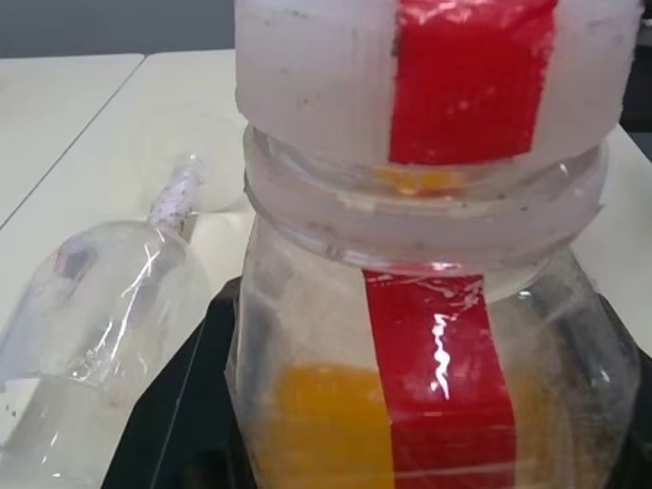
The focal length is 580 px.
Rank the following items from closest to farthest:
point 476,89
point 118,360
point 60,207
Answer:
point 476,89 < point 118,360 < point 60,207

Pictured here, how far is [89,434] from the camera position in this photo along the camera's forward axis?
0.731 feet

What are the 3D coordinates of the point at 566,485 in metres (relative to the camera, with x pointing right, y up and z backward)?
(0.026, -0.026, -0.062)

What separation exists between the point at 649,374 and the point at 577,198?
23 mm

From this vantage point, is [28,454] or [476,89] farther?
[28,454]

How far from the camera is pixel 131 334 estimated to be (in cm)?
20.5

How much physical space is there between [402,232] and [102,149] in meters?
0.406

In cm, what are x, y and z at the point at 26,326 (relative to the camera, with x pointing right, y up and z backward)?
(-10.0, -2.8, -19.5)

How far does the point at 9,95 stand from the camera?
0.512m

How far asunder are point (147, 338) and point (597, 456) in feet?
0.588

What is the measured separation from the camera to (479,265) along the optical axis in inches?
2.38

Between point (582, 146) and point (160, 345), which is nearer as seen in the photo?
point (582, 146)

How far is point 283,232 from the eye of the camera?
0.065 m

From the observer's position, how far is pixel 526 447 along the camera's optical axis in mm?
59

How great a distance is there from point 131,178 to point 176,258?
0.553ft

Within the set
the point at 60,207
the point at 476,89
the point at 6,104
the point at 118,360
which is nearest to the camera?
the point at 476,89

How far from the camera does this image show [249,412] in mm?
63

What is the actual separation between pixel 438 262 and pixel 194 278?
0.200 meters

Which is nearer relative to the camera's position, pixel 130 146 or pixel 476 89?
pixel 476 89

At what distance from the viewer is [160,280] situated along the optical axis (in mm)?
227

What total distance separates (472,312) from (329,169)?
0.071ft

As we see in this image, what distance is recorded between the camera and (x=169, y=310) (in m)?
0.228

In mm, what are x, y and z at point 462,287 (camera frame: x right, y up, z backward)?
(15, -5, -61)
